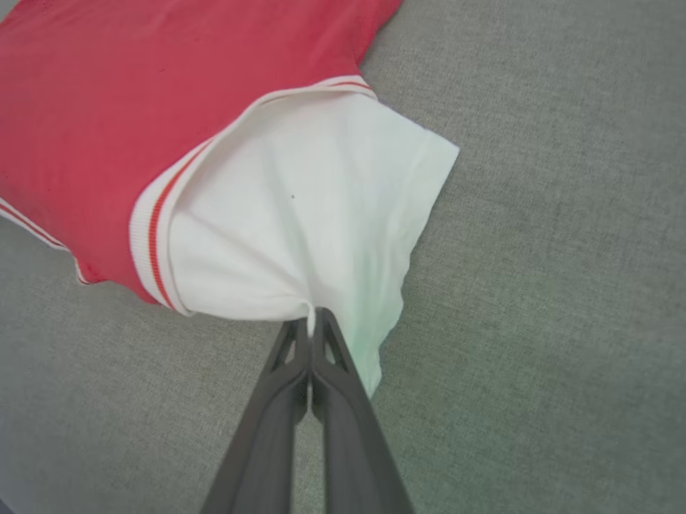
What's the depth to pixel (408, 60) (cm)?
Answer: 22.5cm
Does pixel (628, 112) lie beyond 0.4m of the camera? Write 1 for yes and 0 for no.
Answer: 0
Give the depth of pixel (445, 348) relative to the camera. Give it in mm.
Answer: 158mm
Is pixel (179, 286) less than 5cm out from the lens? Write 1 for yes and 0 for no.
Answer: 0
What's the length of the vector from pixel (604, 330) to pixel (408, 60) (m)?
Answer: 0.180m
